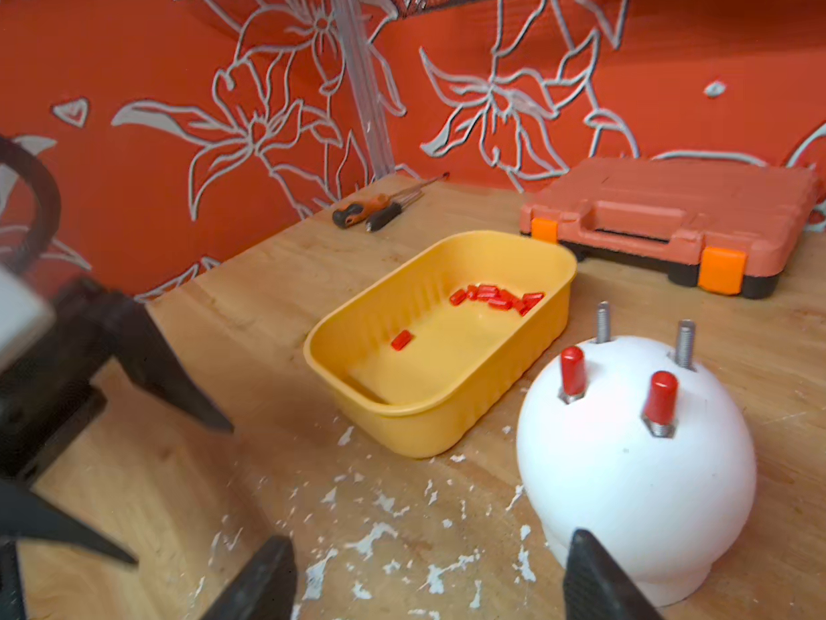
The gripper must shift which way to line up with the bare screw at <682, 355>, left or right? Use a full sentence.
Relative to the gripper, the bare screw at <682, 355> is on the right.

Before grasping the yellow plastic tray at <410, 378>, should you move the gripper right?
No.

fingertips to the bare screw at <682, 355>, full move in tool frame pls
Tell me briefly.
It's 121 mm right, 32 mm down and 123 mm forward.

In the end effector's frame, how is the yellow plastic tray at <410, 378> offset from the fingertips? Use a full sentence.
It's 22 mm left, 165 mm down and 289 mm forward in the gripper's frame.

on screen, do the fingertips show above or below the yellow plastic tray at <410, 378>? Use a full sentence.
In the photo, the fingertips are below the yellow plastic tray at <410, 378>.

